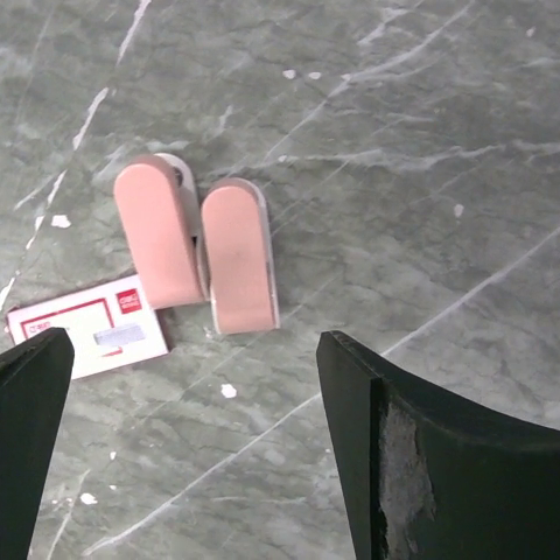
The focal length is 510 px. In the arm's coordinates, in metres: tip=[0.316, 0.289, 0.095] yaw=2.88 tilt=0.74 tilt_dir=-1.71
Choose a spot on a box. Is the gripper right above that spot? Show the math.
Box: pixel (109, 320)
Where the gripper would land: (213, 305)
Error right in the image ≈ -0.049 m
Error up in the image ≈ -0.012 m
Image right, in the arm's axes = (cos(yaw), sin(yaw)) = (cos(2.88), sin(2.88)) = (-0.966, 0.259)
Image up, in the arm's axes = (-sin(yaw), cos(yaw)) = (-0.259, -0.966)
Move = error right × image right + error up × image up = -0.049 × (-0.966, 0.259) + (-0.012) × (-0.259, -0.966) = (0.050, -0.001) m
Goal = tip + move = (0.316, 0.289) + (0.050, -0.001) = (0.366, 0.288) m
Distance to move = √(0.050² + (-0.001)²) = 0.050 m
Lined up (within 0.02 m)? 0.050 ≥ 0.02, so no
